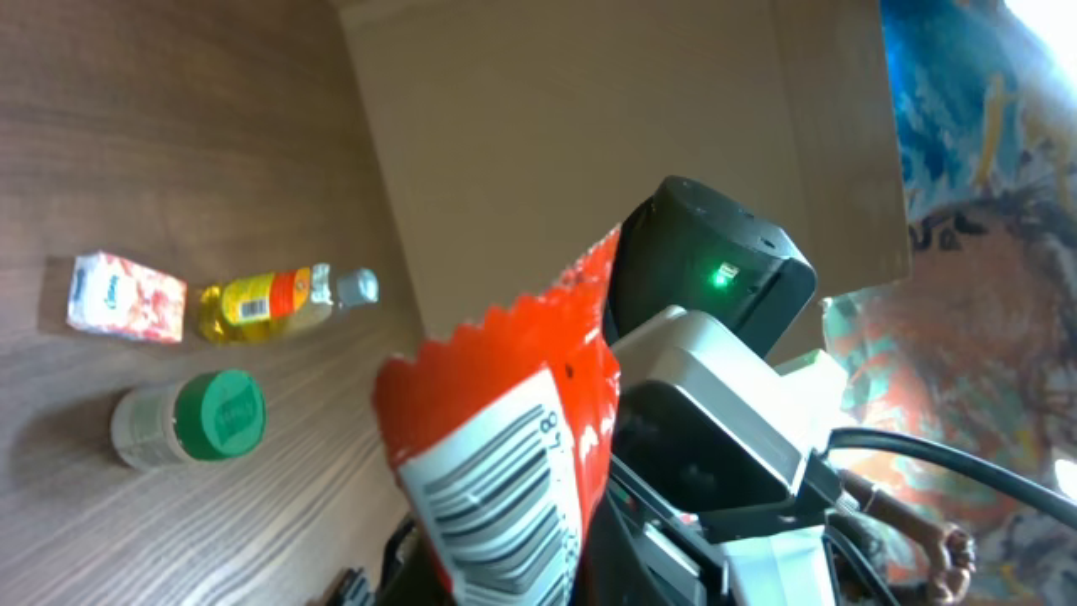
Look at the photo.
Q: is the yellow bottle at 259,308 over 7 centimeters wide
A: No
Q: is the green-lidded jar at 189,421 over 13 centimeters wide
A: No
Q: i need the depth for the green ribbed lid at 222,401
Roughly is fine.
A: About 39 centimeters
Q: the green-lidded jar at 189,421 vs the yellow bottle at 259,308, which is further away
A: The yellow bottle
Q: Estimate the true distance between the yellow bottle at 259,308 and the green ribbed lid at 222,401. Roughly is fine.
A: About 11 centimeters
